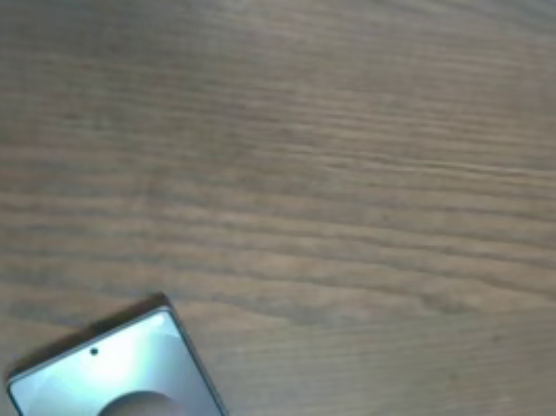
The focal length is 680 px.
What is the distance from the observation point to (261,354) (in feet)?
1.136

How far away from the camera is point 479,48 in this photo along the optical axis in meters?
0.437

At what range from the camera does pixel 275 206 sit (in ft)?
1.211

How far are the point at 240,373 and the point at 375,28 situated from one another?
0.723 ft

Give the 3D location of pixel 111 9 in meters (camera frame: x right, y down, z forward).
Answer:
(-0.082, -0.100, 0.369)

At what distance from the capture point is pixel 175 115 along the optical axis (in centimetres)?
36.5

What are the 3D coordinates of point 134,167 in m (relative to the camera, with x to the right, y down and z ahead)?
(-0.069, -0.019, 0.352)

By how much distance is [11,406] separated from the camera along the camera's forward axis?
0.310m

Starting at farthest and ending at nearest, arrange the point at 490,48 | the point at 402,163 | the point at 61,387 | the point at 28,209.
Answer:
the point at 490,48, the point at 402,163, the point at 28,209, the point at 61,387

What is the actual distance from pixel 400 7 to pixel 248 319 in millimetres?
217

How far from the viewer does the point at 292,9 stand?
401 millimetres

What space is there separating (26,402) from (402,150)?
237mm

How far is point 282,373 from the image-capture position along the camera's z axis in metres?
0.347

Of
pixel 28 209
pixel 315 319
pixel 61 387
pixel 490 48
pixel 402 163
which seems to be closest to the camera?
pixel 61 387

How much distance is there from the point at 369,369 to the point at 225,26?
20.3 cm

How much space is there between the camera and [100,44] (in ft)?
1.189

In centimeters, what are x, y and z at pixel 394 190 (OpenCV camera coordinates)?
(6.9, -1.0, 39.3)

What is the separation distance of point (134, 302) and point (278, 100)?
0.134 meters

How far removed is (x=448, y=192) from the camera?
40.4 cm

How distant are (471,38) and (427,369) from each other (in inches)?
8.52

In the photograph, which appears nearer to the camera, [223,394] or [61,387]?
[61,387]

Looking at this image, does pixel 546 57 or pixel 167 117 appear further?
pixel 546 57

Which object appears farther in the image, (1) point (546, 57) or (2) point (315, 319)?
(1) point (546, 57)
